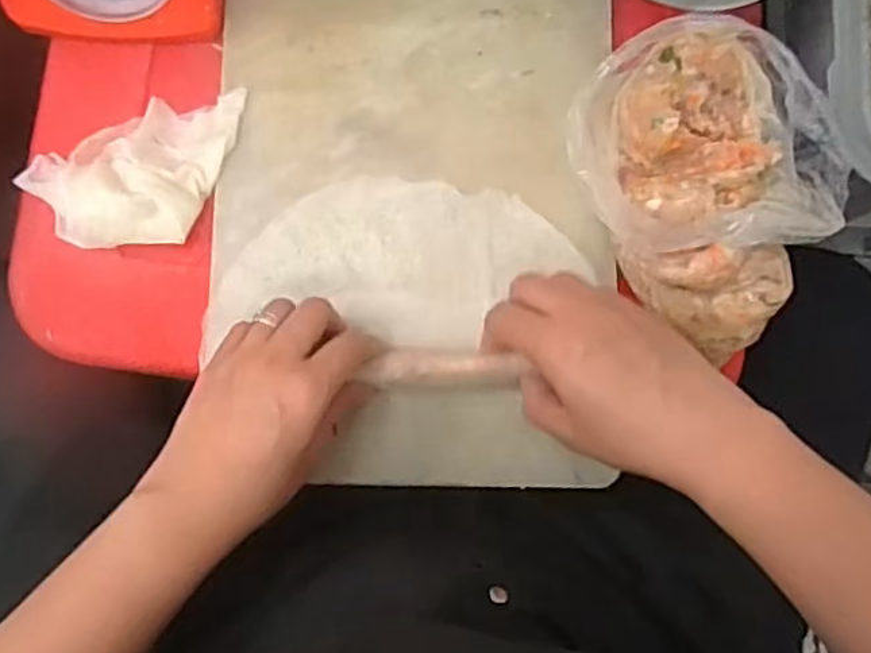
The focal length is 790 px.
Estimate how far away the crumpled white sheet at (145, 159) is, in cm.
50.7
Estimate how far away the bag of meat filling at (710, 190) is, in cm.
47.8
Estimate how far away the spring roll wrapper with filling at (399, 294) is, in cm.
49.1
